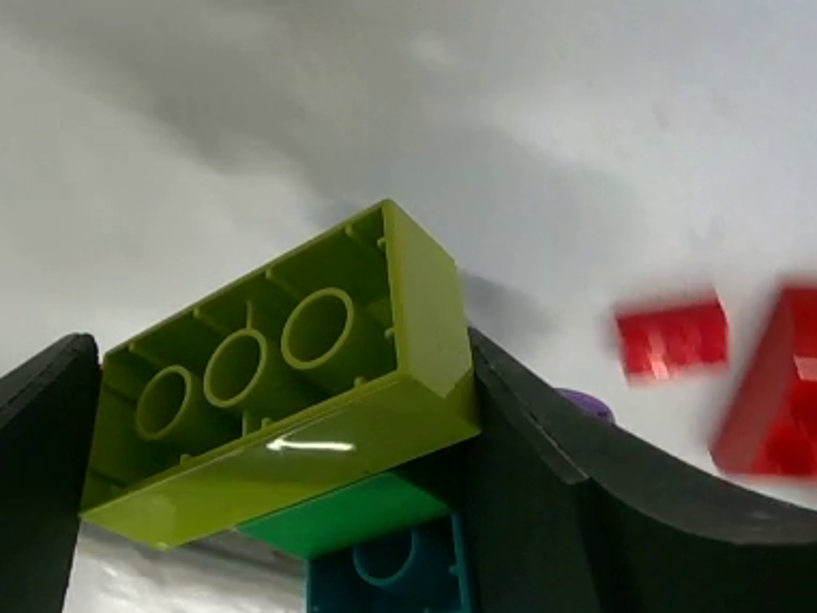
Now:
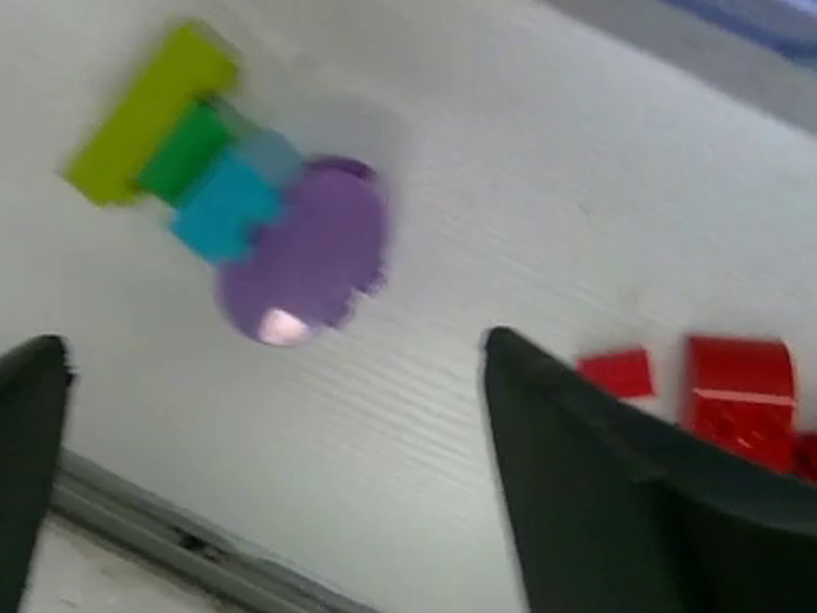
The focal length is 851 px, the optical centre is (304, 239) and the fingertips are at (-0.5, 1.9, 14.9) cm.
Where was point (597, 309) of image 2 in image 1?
[656, 246]
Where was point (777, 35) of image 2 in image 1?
out of view
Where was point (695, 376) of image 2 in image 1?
[789, 339]
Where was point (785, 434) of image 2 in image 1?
out of view
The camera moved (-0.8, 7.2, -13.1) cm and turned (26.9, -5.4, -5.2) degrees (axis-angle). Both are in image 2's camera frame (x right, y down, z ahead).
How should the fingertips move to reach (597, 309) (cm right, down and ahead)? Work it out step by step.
Same point in image 1: (656, 246)
Lens distortion: small
Corrected for the turn = (656, 246) rotated by (-26.9, 5.4, 5.2) degrees = (790, 736)
Disparity in y = 736 - 309 = 427 px
Pixels from centre = 736 - 239 = 497 px
Depth = (focal length · move down - pixels from centre · move ahead) / disparity = (851 · 7.2 - 497 · (-13.1)) / 427 = (6127.2 - (-6510.7)) / 427 = 12637.9 / 427 = 29.6 cm
Right of the camera = (x - centre x) · depth / focal length = (597 - 304) · 29.6 / 851 = 10.2 cm
Down from the camera = (y - centre y) · depth / focal length = (309 - 239) · 29.6 / 851 = 2.4 cm
From the fingertips = (right, down, depth) - fingertips = (10.2, 2.4, 29.6) - (-0.5, 1.9, 14.9) = (10.7, 0.5, 14.7) cm
Between the fingers? no
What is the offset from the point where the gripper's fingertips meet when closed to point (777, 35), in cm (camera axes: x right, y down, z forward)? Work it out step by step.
Same point in image 1: out of view, so can't triangulate
Depth ≈ 24.4 cm
Right of the camera = (x - centre x) · depth / focal length = (777 - 304) · 24.4 / 851 = 13.6 cm
Down from the camera = (y - centre y) · depth / focal length = (35 - 239) · 24.4 / 851 = -5.8 cm
From the fingertips = (right, down, depth) - fingertips = (13.6, -5.8, 24.4) - (-0.5, 1.9, 14.9) = (14.1, -7.7, 9.5) cm
Between the fingers? no
